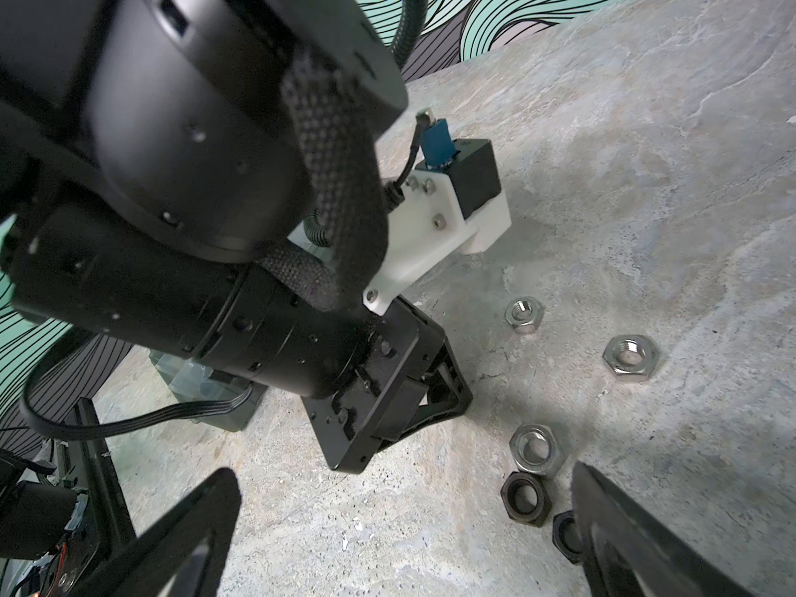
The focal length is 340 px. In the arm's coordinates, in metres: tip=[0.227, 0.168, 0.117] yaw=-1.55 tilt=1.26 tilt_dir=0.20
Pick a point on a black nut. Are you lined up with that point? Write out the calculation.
Black nut: at (526, 498)
Where the gripper would land, going straight down: (511, 545)
Error right in the picture ≈ 0.012 m
Error up in the picture ≈ 0.018 m
Picture right, in the arm's axes = (cos(yaw), sin(yaw)) = (cos(-1.55), sin(-1.55)) = (0.021, -1.000)
Picture up, in the arm's axes = (-sin(yaw), cos(yaw)) = (1.000, 0.021)
Move = error right × picture right + error up × picture up = 0.012 × (0.021, -1.000) + 0.018 × (1.000, 0.021) = (0.018, -0.012) m
Target = tip + move = (0.227, 0.168) + (0.018, -0.012) = (0.245, 0.156) m
Length of the move = √(0.018² + (-0.012)²) = 0.022 m
Lined up (within 0.02 m)? 0.022 ≥ 0.02, so no
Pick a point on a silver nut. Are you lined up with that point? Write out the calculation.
Silver nut: at (536, 448)
Where the gripper would land, going straight down: (511, 545)
Error right in the picture ≈ 0.024 m
Error up in the picture ≈ 0.039 m
Picture right, in the arm's axes = (cos(yaw), sin(yaw)) = (cos(-1.55), sin(-1.55)) = (0.021, -1.000)
Picture up, in the arm's axes = (-sin(yaw), cos(yaw)) = (1.000, 0.021)
Move = error right × picture right + error up × picture up = 0.024 × (0.021, -1.000) + 0.039 × (1.000, 0.021) = (0.040, -0.023) m
Target = tip + move = (0.227, 0.168) + (0.040, -0.023) = (0.267, 0.145) m
Length of the move = √(0.040² + (-0.023)²) = 0.046 m
Lined up (within 0.02 m)? 0.046 ≥ 0.02, so no
